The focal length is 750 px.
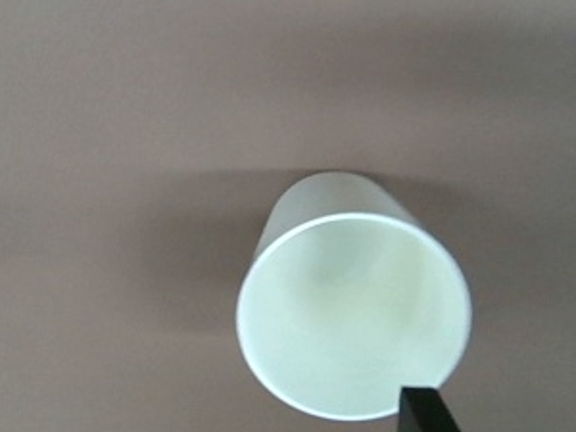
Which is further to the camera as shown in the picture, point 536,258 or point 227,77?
point 536,258

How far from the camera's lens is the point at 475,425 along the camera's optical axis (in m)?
0.367

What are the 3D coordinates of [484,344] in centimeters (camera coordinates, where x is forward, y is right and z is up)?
(35.3, 8.9, -5.8)

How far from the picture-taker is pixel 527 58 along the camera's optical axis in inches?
12.18

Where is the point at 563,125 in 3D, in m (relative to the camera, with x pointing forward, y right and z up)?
(0.319, 0.115, 0.038)

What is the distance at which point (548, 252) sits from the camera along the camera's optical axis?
1.110 ft

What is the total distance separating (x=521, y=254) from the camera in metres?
0.339

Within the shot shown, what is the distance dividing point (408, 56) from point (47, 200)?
6.64 inches

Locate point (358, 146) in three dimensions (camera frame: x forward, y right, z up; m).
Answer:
(0.320, 0.029, 0.030)

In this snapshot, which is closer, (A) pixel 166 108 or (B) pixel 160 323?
(A) pixel 166 108

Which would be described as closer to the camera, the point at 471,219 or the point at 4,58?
the point at 4,58

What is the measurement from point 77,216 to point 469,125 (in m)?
0.175

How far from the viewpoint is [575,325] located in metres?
0.351

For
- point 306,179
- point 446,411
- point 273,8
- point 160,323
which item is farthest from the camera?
point 160,323

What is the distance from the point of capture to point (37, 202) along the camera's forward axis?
326mm

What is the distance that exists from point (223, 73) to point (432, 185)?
102 millimetres

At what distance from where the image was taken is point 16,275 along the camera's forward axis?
0.337 meters

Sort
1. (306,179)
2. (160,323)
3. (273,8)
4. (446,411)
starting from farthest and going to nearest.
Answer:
(160,323) → (306,179) → (273,8) → (446,411)

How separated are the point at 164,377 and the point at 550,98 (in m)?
0.213

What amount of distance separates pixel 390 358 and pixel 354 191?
6.3 cm

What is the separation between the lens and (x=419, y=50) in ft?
1.008

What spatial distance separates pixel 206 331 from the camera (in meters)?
0.349

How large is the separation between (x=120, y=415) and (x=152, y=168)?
0.126 meters
